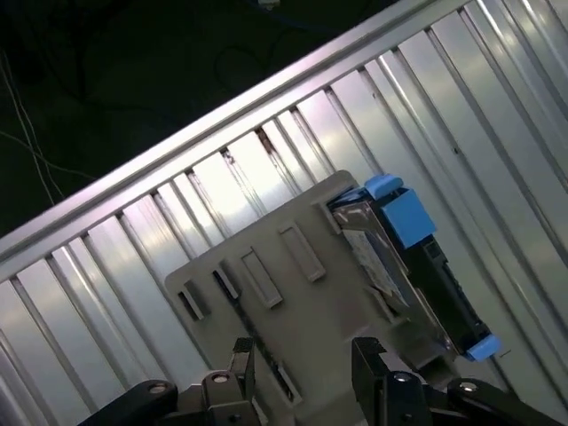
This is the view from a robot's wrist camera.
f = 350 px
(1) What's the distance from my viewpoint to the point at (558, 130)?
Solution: Approx. 35.4 centimeters.
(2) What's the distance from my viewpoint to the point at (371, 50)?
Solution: Approx. 35.0 centimeters.
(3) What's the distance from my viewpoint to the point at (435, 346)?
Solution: Approx. 30.6 centimeters.
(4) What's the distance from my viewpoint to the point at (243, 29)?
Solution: Approx. 117.0 centimeters.
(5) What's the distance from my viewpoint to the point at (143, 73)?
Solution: Approx. 116.6 centimeters.
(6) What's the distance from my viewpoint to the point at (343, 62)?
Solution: Approx. 35.0 centimeters.
